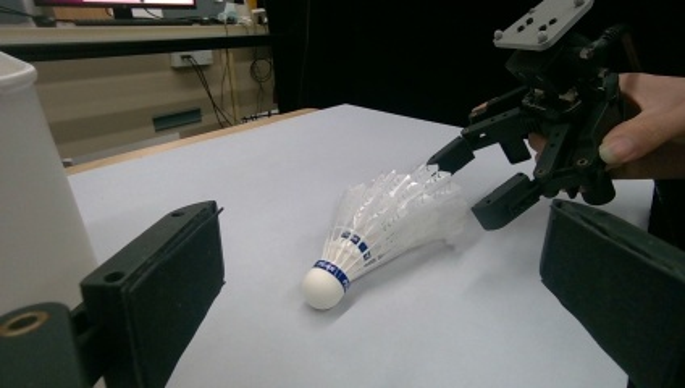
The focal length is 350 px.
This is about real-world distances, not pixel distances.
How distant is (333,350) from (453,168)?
186 millimetres

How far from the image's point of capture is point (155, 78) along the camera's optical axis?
138.4 cm

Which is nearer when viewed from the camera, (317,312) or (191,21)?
(317,312)

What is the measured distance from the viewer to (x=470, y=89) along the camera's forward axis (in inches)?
45.78

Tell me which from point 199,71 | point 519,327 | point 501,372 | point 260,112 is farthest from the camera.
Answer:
point 260,112

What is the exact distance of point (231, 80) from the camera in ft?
5.371

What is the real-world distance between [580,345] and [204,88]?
5.386ft

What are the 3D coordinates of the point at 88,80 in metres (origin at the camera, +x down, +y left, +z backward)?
(-0.400, 0.897, -1.222)

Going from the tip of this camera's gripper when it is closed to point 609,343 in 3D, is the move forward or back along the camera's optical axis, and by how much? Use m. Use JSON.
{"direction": "back", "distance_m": 0.041}

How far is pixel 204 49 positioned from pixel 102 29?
381mm

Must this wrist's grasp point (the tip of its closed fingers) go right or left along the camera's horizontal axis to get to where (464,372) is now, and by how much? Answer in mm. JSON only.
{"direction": "right", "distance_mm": 53}

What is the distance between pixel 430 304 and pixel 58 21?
5.521 ft

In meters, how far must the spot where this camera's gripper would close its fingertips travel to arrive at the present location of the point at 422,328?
0.122

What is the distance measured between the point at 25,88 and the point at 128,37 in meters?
1.461

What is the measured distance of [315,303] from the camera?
21.2 centimetres

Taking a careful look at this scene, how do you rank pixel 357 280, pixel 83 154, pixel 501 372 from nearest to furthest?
1. pixel 501 372
2. pixel 357 280
3. pixel 83 154

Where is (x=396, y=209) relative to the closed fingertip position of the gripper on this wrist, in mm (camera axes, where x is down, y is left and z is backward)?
(3, -28, -131)

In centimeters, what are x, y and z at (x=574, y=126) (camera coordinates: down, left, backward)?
(-4.4, -15.4, -23.1)

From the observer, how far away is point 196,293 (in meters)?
0.079

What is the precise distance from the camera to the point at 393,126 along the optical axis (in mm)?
573

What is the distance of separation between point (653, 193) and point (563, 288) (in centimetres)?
38.7

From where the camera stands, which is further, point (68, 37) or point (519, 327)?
point (68, 37)

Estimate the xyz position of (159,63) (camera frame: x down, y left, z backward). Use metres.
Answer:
(-0.513, 0.727, -1.375)

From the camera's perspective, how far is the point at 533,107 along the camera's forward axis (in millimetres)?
259

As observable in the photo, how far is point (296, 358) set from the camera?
0.615 ft

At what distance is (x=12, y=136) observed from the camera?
7.7 cm

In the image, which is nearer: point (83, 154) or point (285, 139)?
point (285, 139)
